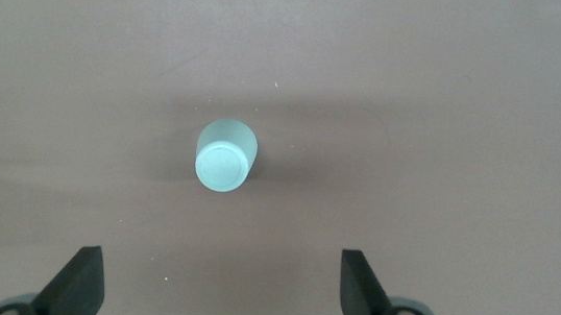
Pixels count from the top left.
How long is a straight line from the fingertips to the light blue cup at pixel [225, 144], in m? Leave out the unit.
0.265
